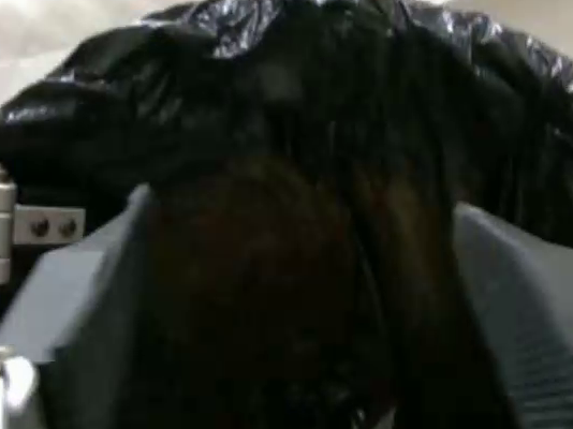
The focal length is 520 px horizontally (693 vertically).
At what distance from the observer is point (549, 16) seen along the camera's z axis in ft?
1.138

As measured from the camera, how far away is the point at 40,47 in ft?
1.062

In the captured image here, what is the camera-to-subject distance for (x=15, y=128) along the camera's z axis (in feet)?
0.559

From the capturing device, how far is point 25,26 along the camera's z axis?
0.318m

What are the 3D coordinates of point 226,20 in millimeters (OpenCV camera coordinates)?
(-19, -46, 168)

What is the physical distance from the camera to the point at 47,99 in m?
0.171

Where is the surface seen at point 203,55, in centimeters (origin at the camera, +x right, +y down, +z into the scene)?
(-2.7, -3.8, 16.9)

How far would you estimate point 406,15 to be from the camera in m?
0.170

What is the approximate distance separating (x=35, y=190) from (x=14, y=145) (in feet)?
0.044

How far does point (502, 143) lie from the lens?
0.559 feet

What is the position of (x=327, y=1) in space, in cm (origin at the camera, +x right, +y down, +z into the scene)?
(1.2, -4.9, 16.3)

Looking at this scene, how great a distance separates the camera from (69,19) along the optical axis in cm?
32.1

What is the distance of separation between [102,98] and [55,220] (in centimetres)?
4.1

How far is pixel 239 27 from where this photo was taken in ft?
0.550
